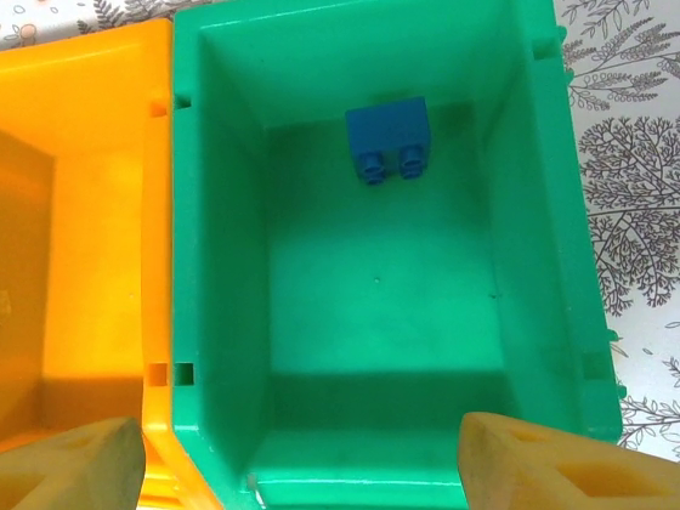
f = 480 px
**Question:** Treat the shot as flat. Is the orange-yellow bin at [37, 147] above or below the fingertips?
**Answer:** above

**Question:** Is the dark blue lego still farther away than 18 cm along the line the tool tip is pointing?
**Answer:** no

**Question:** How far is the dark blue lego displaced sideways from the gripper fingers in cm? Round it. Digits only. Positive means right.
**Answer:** +4

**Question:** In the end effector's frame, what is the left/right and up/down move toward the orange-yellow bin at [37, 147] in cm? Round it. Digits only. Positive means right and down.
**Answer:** [-13, -2]

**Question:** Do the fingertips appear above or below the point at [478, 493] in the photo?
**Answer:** above

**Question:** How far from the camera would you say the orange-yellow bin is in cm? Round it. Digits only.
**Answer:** 24

